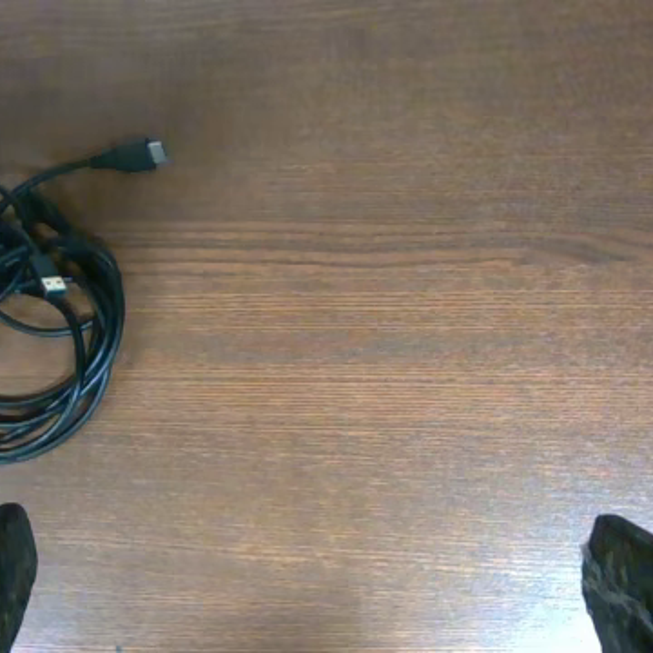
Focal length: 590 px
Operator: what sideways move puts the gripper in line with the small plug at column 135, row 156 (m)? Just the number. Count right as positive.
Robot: -0.12
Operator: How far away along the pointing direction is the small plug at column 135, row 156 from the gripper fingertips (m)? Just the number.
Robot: 0.33
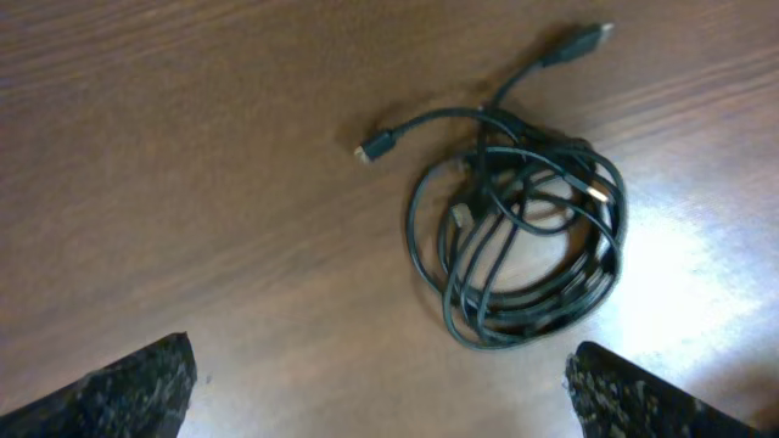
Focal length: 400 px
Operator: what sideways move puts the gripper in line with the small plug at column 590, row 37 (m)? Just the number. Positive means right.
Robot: +0.14
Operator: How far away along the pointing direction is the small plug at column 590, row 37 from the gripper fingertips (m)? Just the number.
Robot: 0.23
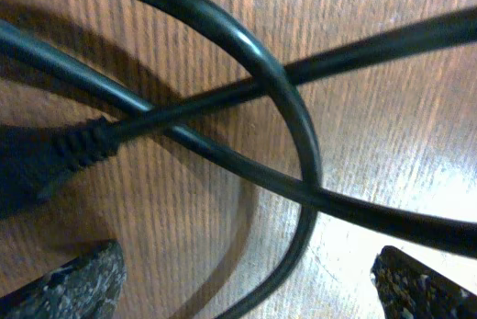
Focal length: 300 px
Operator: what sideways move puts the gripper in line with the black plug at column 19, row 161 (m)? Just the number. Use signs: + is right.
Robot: -0.06
